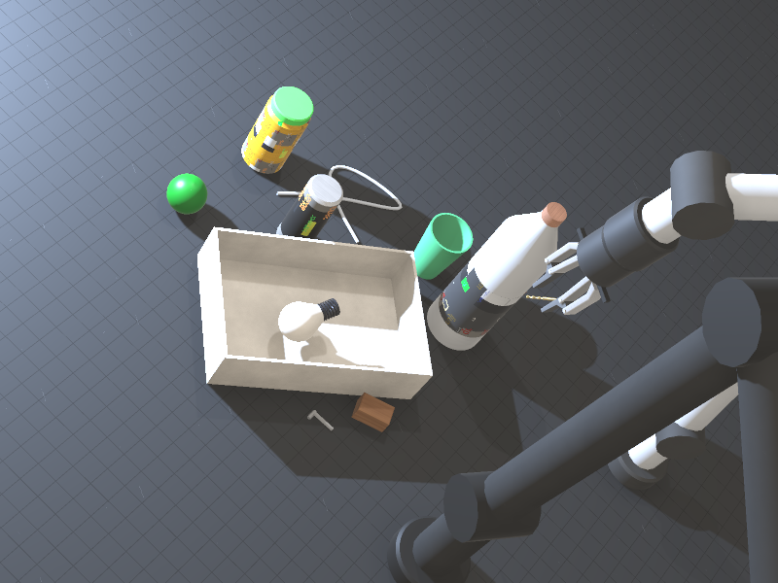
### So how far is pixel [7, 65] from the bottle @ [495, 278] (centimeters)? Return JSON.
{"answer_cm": 75}

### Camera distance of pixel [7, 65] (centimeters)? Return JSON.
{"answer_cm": 213}

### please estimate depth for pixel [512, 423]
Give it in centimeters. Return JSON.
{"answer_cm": 218}

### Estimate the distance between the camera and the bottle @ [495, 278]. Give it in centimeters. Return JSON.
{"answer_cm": 206}

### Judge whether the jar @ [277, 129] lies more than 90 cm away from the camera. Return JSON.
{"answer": true}

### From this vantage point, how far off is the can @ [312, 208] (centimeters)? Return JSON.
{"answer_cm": 208}

